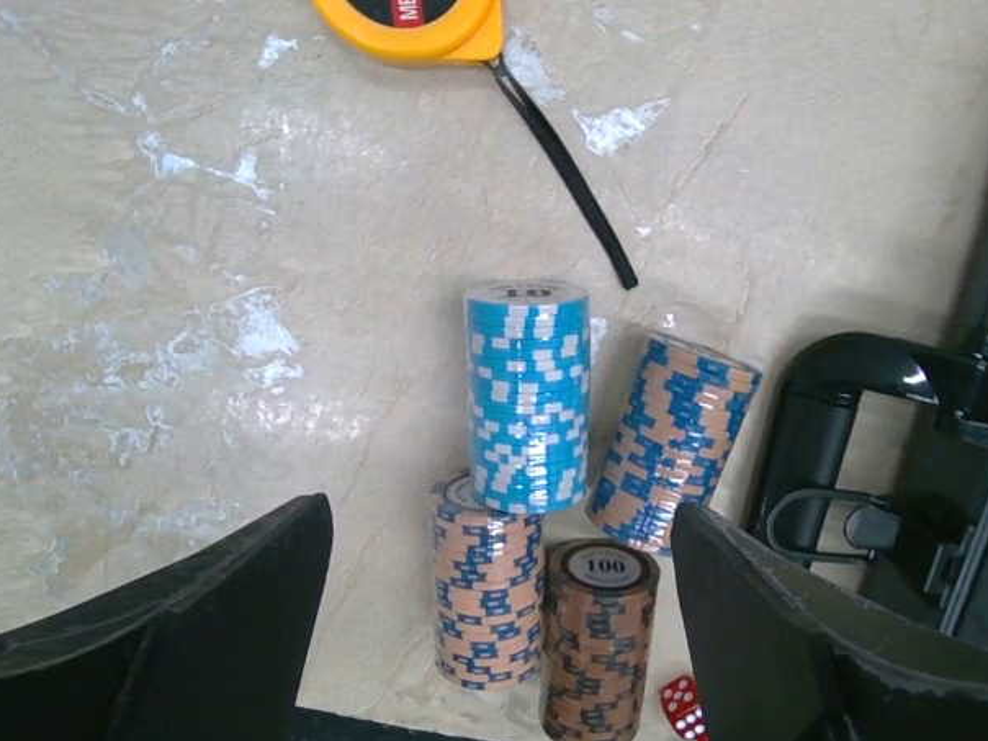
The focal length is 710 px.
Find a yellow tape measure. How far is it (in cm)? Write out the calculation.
Location: (408, 31)
Edge pixels: (336, 31), (501, 31)
Size in pixels = 501 - 336 = 165 px
Physical size ≈ 4.7 cm
Depth = focal length × physical size / size in pixels = 710 × 4.7 / 165 = 20.2 cm
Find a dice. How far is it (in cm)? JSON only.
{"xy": [678, 696], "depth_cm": 29.0}
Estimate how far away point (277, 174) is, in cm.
22.5
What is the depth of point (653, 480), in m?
0.23
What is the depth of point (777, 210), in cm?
24.1
